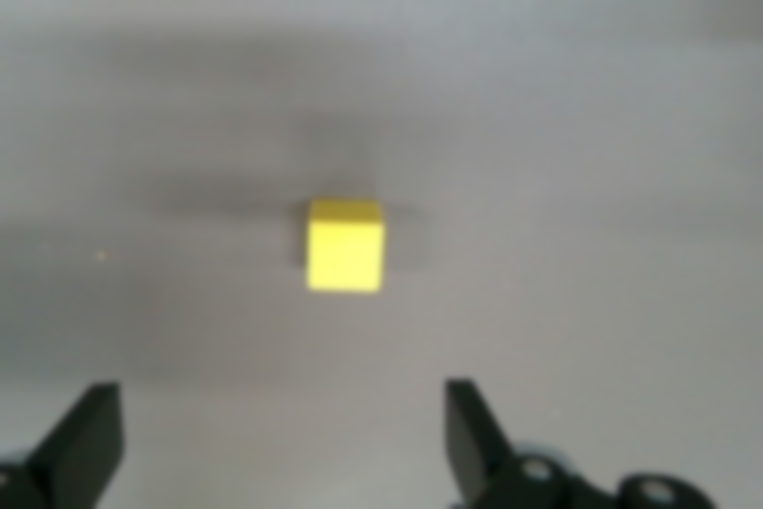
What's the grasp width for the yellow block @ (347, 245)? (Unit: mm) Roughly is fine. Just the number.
51

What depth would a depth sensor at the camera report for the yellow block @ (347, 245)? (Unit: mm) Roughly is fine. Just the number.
365

